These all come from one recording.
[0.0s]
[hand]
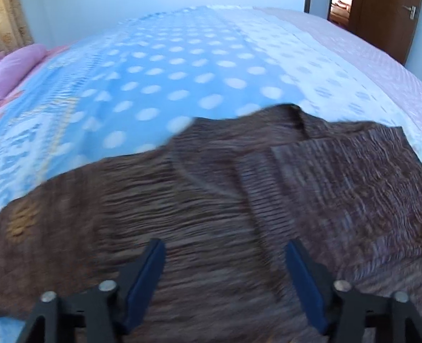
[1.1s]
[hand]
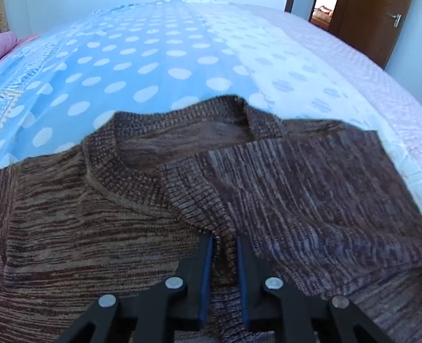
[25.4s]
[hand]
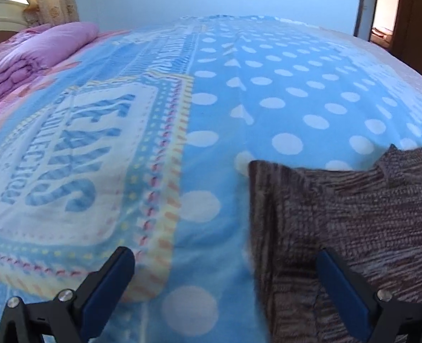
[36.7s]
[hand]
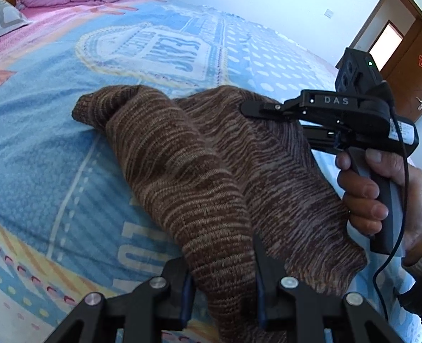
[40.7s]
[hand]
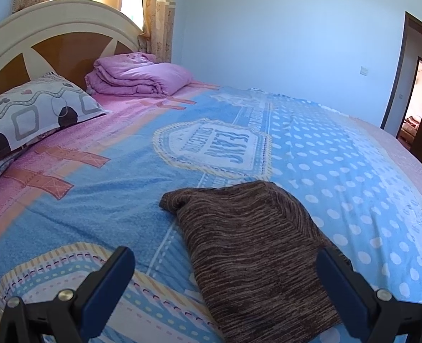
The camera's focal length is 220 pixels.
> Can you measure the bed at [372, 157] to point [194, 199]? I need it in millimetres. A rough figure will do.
739
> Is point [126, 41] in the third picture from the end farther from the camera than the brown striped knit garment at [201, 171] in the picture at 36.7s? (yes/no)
yes
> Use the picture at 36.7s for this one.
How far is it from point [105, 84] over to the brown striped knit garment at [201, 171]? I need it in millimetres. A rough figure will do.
222
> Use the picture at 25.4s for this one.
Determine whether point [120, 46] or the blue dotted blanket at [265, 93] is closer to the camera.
blue dotted blanket at [265, 93]
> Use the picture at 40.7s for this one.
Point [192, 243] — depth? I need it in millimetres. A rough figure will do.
246
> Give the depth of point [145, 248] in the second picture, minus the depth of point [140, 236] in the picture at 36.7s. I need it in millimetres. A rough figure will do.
-24
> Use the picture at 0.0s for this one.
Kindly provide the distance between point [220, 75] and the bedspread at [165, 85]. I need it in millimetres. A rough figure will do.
89
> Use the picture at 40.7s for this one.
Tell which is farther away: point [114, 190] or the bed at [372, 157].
bed at [372, 157]
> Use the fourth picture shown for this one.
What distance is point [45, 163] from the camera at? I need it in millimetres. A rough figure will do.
148
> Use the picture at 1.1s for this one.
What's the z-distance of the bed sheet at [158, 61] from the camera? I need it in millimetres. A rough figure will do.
293
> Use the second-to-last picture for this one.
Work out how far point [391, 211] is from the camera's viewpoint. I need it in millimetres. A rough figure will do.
145
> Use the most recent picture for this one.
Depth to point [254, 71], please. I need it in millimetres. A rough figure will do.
2146
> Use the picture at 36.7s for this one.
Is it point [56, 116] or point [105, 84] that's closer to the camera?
point [56, 116]
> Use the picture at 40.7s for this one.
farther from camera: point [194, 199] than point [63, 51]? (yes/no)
no
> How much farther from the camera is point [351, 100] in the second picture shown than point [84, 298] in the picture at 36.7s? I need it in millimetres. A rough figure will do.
217
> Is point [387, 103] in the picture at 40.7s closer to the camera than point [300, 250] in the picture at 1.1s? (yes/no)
no
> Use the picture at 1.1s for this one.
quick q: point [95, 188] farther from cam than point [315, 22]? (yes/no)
no
